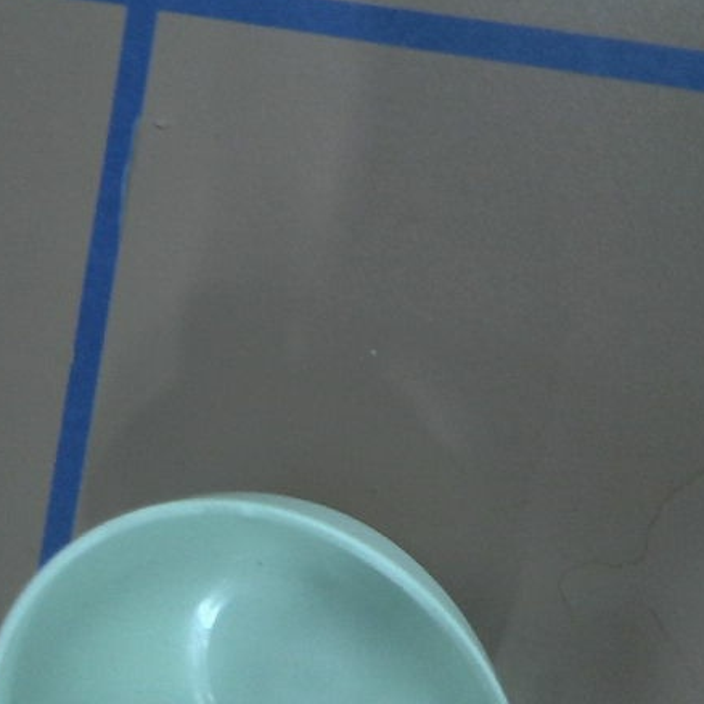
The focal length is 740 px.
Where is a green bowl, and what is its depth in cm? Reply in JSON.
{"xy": [219, 598], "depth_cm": 22.1}
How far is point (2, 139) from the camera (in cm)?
23.4
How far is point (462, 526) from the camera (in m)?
0.21
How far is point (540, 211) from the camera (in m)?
0.20
